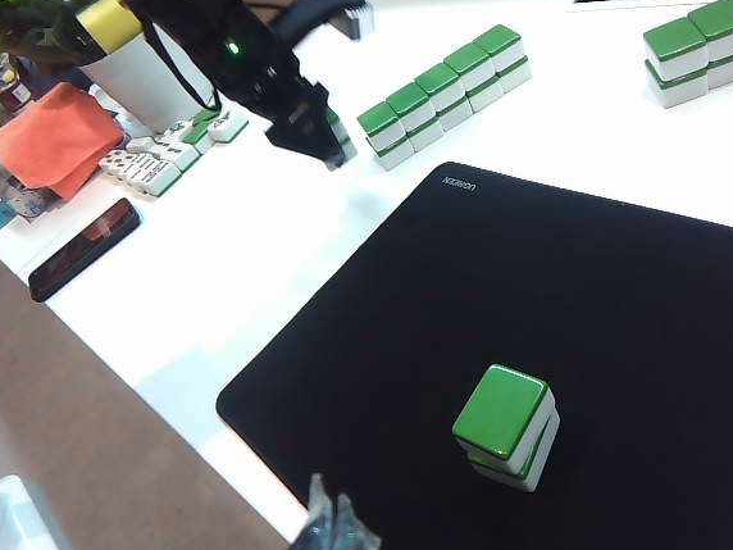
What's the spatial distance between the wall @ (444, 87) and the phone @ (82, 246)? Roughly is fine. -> 19 inches
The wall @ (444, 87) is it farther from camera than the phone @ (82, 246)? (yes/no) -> No
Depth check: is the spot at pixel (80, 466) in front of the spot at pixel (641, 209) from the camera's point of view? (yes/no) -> No
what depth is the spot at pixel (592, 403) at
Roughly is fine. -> 12 inches
